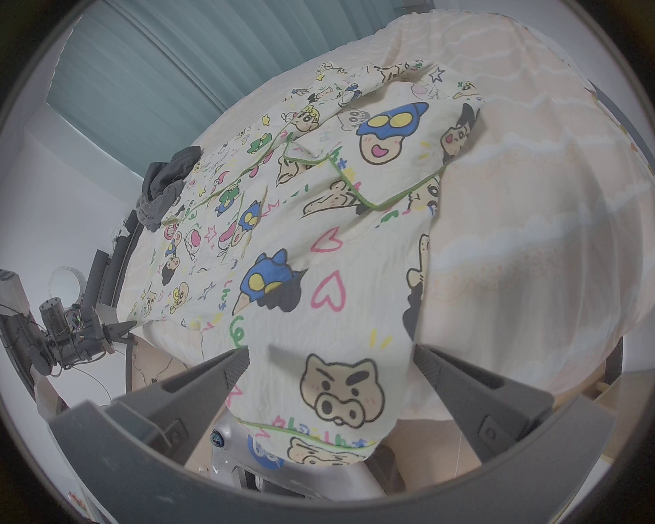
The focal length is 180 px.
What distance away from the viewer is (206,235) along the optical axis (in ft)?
0.640

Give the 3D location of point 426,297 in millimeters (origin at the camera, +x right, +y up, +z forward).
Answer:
(54, -19, 87)

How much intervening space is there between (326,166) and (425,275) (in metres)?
0.103

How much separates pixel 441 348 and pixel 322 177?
13.3 cm

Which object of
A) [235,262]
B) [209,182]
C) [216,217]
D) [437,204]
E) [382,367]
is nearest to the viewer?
[382,367]

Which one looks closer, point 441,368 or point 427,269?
point 441,368

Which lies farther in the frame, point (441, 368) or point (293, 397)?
point (293, 397)

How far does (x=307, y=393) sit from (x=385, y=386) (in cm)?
4.6

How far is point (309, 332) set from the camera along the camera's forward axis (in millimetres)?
97

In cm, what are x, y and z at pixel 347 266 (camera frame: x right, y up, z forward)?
(1.1, -0.2, 10.0)

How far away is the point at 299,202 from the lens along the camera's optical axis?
12.7 centimetres

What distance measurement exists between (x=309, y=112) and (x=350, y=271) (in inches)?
8.14

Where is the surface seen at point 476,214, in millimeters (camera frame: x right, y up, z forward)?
(89, 28, 84)

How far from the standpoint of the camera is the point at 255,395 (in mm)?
92

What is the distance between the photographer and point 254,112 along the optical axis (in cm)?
43.4

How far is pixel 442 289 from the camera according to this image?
3.28 inches

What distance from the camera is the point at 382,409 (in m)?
0.071

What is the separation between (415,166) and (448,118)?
0.149 ft

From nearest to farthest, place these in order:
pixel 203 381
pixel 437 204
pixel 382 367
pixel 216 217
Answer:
pixel 203 381 → pixel 382 367 → pixel 437 204 → pixel 216 217

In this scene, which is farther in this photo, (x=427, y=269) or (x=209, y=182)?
(x=209, y=182)

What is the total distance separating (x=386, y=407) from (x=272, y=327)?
0.256 ft

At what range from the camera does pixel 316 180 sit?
0.126 meters

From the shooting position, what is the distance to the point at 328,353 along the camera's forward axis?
0.090 m
